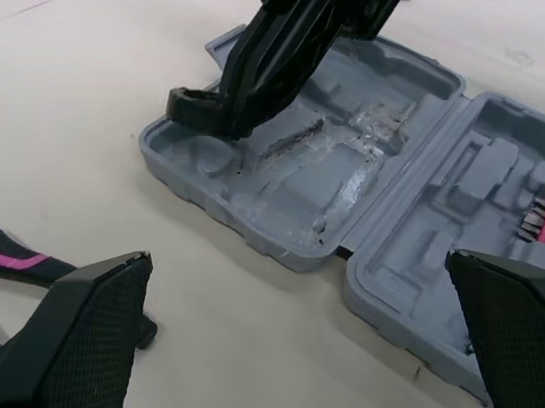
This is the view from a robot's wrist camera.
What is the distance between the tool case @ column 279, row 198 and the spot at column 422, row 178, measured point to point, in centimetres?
7.9 centimetres.

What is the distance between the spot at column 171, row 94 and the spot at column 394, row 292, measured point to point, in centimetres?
13.9 centimetres.

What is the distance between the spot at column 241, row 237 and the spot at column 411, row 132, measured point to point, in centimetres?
12.7 centimetres.

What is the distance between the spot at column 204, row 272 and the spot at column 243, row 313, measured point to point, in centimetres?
2.8 centimetres.

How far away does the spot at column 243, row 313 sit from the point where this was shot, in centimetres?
19.8 centimetres.

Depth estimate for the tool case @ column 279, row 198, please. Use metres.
0.236 metres.

